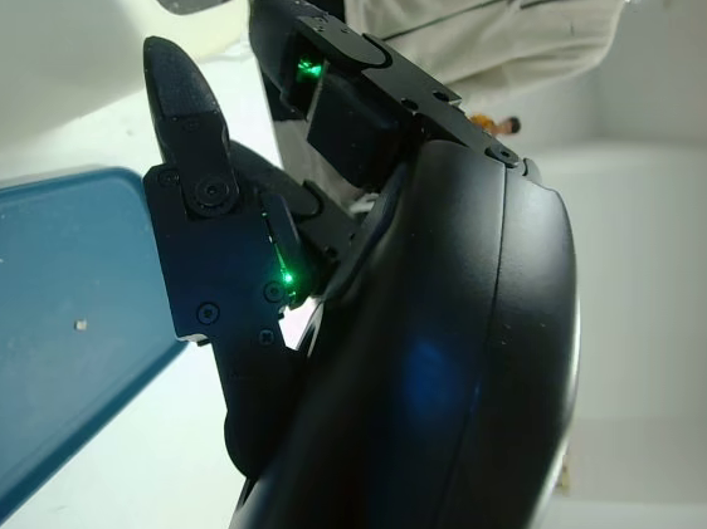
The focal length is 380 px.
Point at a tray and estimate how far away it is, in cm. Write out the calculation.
Position in the image: (19, 309)
Opposite edges: (50, 179), (50, 476)
Apparent size = 476 − 179 = 297 px
Actual size ≈ 19.0 cm
Depth = focal length × actual size ÷ apparent size = 380 × 19.0 ÷ 297 = 24.3 cm
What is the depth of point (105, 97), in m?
0.18
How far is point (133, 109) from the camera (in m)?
0.33
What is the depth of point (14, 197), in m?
0.23
